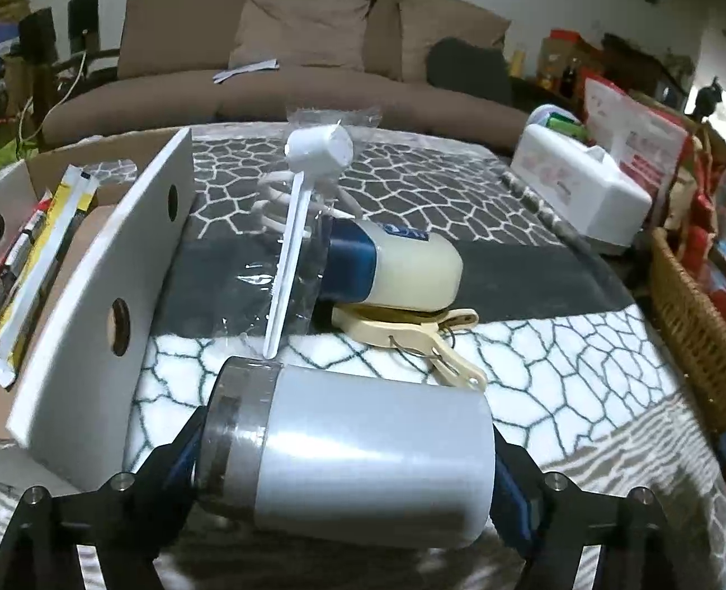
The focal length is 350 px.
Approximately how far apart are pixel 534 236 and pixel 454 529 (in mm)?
318

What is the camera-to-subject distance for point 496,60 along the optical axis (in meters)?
1.211

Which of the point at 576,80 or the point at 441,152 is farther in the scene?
the point at 576,80

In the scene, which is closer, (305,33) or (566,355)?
(566,355)

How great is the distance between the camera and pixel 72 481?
66mm

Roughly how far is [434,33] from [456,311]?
1511mm

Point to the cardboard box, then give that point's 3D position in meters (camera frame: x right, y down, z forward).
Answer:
[78, 315], at (-0.093, 0.005, 0.085)

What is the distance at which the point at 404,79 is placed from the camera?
4.106 feet

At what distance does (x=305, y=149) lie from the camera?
0.146 m

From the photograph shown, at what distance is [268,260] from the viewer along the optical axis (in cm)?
21.9

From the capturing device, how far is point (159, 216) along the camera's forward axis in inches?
6.73

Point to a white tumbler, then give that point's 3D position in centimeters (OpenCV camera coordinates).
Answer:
(369, 454), at (0.2, 4.0, 8.0)

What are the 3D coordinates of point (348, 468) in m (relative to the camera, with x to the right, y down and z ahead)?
(-0.003, 0.043, 0.078)

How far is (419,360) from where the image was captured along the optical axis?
0.586ft

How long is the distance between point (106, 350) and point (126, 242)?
5.0 centimetres

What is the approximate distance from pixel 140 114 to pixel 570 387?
3.598ft

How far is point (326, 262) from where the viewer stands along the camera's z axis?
154 millimetres

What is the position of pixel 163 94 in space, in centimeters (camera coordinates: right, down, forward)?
(-55.9, -59.4, 75.2)

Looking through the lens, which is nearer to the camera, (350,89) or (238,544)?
(238,544)
